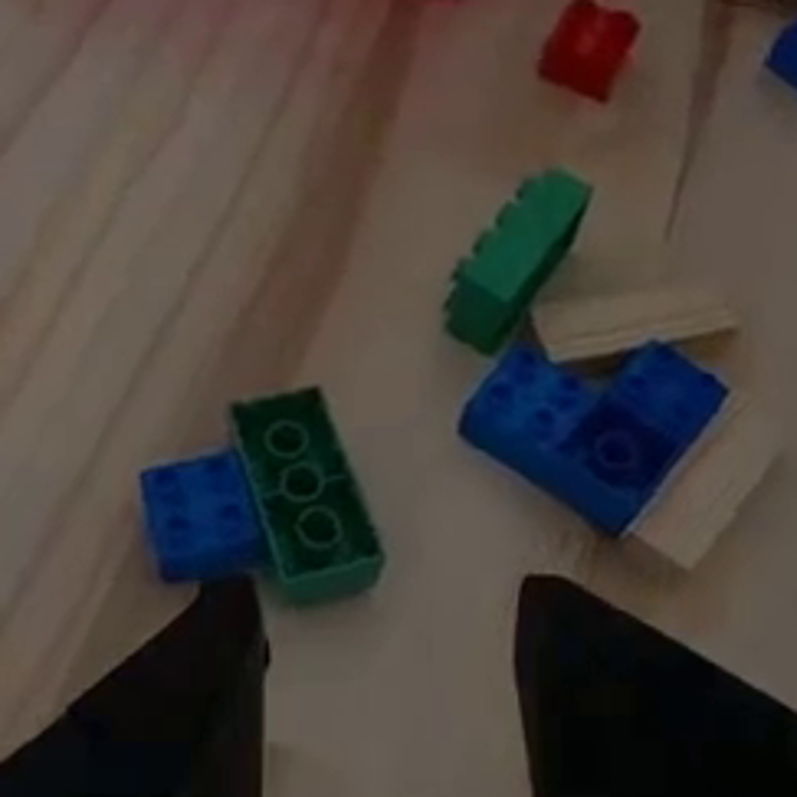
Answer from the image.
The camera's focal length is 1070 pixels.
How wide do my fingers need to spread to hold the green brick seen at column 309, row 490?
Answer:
That'd be about 3.1 centimetres.
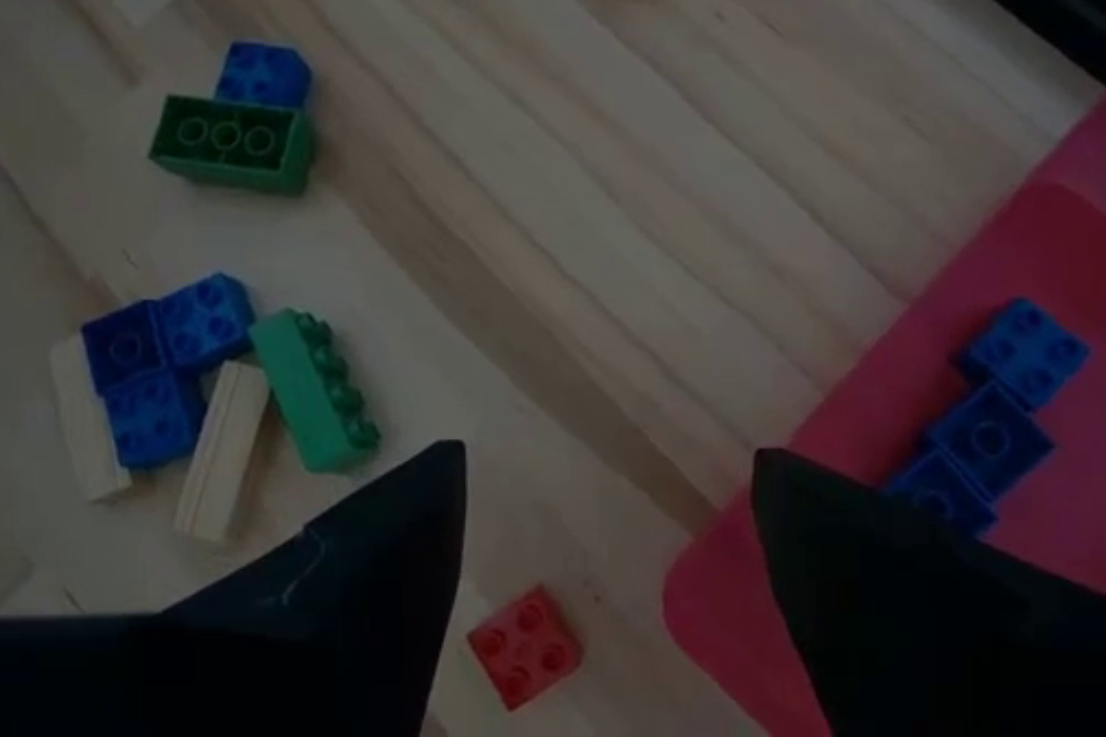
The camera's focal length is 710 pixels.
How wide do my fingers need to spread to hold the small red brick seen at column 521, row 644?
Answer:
That'd be about 3.5 centimetres.
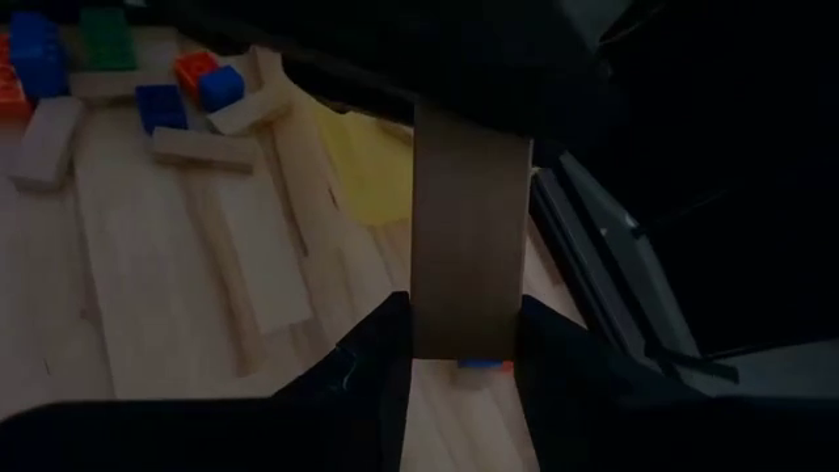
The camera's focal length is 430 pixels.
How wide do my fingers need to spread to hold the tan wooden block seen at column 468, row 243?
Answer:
That'd be about 2.5 centimetres.
